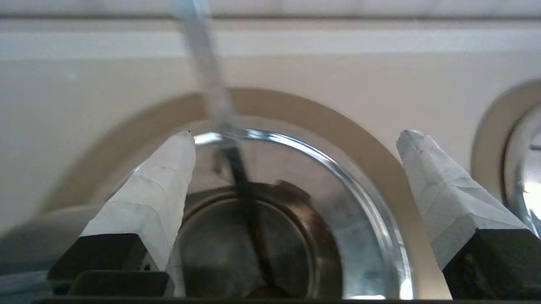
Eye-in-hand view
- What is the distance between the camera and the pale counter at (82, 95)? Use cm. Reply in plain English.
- From the viewpoint of this photo, the pale counter at (82, 95) is 23.7 cm away.
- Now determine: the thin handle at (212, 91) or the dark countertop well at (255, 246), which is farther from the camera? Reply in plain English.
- In this photo, of the thin handle at (212, 91) and the dark countertop well at (255, 246), the more distant one is the thin handle.
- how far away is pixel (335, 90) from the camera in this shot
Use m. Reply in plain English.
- The estimated depth of pixel (335, 90) from the camera is 0.265 m.
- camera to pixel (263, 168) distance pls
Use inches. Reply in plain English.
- Along the camera's viewing axis, pixel (263, 168) is 9.0 in out.
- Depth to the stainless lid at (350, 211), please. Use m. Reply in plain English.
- In camera coordinates, the stainless lid at (350, 211) has a depth of 0.224 m.
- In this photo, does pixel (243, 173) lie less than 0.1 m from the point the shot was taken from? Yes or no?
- no
